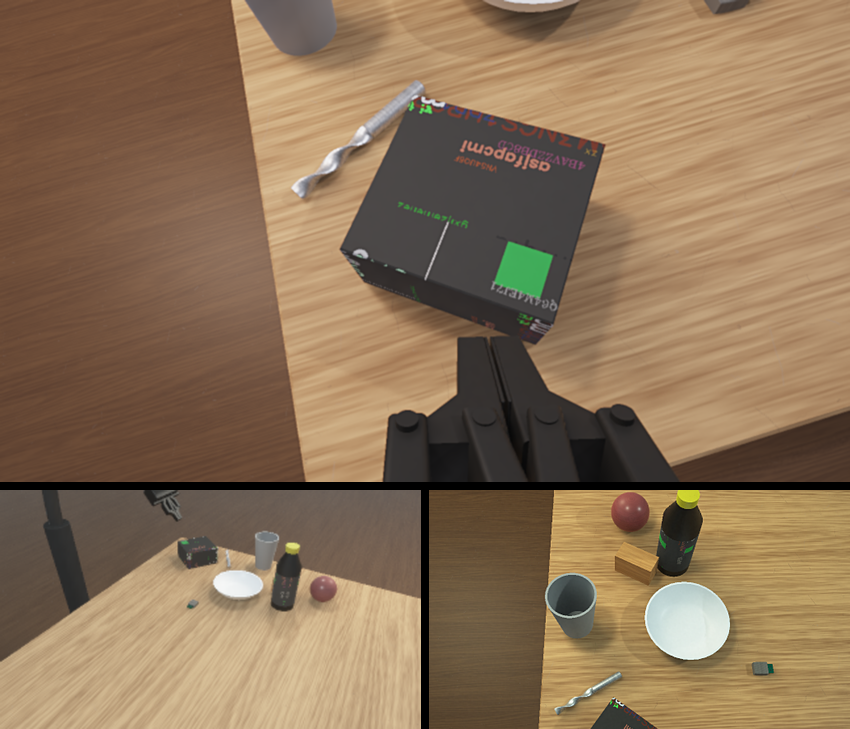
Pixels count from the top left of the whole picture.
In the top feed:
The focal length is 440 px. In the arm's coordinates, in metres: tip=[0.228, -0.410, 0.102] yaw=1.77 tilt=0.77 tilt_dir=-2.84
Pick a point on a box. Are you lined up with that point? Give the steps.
Box: pixel (475, 216)
Where the gripper would land if lowered straight down: (478, 388)
Gap right in the image ~ 0.003 m
Gap up in the image ~ 0.069 m
Image right, in the arm's axes = (cos(yaw), sin(yaw)) = (cos(1.77), sin(1.77)) = (-0.198, 0.980)
Image up, in the arm's axes = (-sin(yaw), cos(yaw)) = (-0.980, -0.198)
Move = gap right * image right + gap up * image up = 0.003 * (-0.198, 0.980) + 0.069 * (-0.980, -0.198) = (-0.068, -0.011) m
Target = tip + move = (0.228, -0.410) + (-0.068, -0.011) = (0.160, -0.421) m
Length of the move = sqrt((-0.068)**2 + (-0.011)**2) = 0.069 m
Lined up (within 0.02 m)? 0.069 >= 0.02, so no
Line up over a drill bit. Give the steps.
Drill bit: pixel (360, 138)
Where the gripper would land if lowered straight down: (478, 388)
Gap right in the image ~ -0.061 m
Gap up in the image ~ 0.147 m
Image right, in the arm's axes = (cos(yaw), sin(yaw)) = (cos(1.77), sin(1.77)) = (-0.198, 0.980)
Image up, in the arm's axes = (-sin(yaw), cos(yaw)) = (-0.980, -0.198)
Move = gap right * image right + gap up * image up = -0.061 * (-0.198, 0.980) + 0.147 * (-0.980, -0.198) = (-0.132, -0.089) m
Target = tip + move = (0.228, -0.410) + (-0.132, -0.089) = (0.096, -0.499) m
Length of the move = sqrt((-0.132)**2 + (-0.089)**2) = 0.159 m
Lined up to begin with (within 0.02 m)? 0.159 >= 0.02, so no
